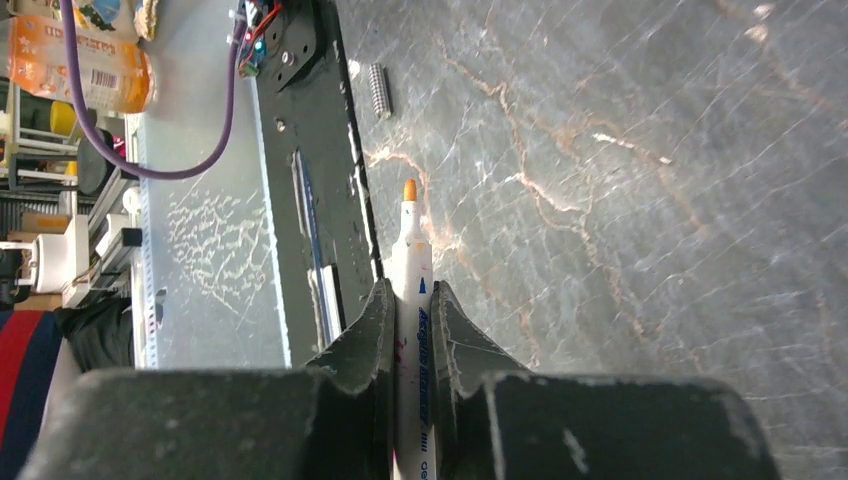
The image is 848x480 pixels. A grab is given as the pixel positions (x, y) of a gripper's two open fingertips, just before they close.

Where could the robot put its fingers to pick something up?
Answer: [[369, 99], [398, 80]]

